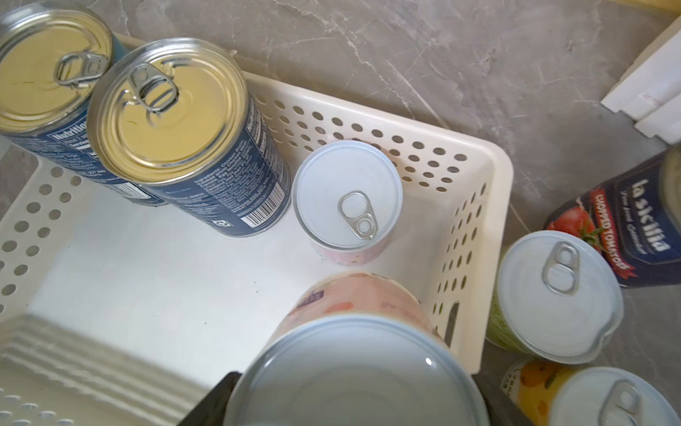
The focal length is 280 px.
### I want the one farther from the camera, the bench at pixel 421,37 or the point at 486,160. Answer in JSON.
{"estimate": "bench at pixel 421,37"}

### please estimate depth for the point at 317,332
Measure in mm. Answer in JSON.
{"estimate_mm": 77}

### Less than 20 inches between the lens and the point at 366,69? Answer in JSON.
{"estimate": true}

